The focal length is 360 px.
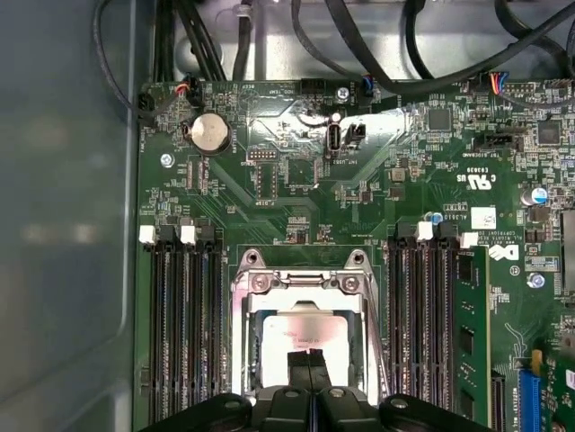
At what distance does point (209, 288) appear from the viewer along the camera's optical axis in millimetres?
187

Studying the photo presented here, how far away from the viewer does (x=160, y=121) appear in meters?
0.195

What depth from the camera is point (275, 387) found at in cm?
11.2

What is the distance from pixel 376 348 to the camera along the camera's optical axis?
18.4 centimetres

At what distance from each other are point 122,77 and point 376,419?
18.7 cm

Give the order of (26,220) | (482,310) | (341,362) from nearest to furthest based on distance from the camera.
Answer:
(26,220) → (482,310) → (341,362)

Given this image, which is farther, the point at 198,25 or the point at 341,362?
the point at 198,25

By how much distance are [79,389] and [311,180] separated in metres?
0.142

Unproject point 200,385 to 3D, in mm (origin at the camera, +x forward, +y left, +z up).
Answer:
(185, 44, -86)

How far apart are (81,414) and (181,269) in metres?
0.074

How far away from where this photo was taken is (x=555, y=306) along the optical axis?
0.604 ft

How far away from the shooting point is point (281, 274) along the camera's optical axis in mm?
183

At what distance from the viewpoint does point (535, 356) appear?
176 mm

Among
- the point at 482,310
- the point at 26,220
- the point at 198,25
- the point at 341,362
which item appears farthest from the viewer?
the point at 198,25

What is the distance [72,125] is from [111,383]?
12.1cm

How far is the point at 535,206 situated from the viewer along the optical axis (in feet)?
0.609

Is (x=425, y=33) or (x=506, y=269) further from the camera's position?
(x=425, y=33)

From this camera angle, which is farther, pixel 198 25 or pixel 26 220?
pixel 198 25

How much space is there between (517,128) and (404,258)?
92 millimetres

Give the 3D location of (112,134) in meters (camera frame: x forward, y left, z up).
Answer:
(0.173, 0.084, 0.041)

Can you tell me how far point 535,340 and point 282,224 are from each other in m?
0.145

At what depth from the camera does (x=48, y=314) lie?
127 millimetres

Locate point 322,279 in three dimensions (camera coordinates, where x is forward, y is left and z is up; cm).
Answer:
(18.3, -1.9, -3.1)
